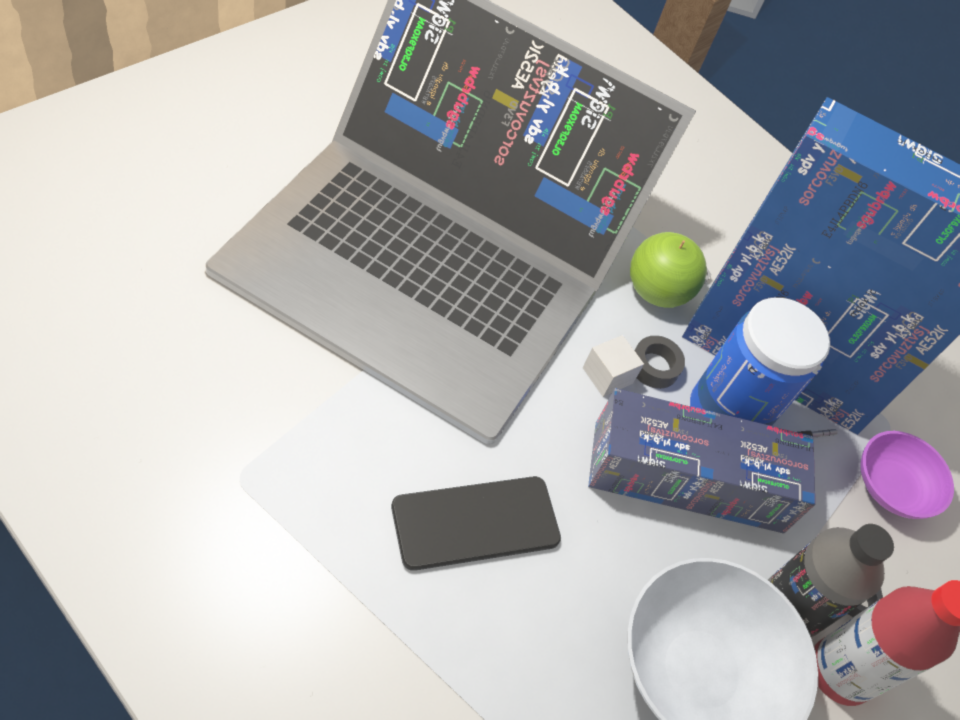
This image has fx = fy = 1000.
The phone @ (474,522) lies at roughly eighty-seven centimetres from the camera.
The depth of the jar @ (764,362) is eighty-six centimetres.
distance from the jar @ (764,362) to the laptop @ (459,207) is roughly thirty-seven centimetres
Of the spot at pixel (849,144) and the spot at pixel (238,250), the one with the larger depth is the spot at pixel (238,250).
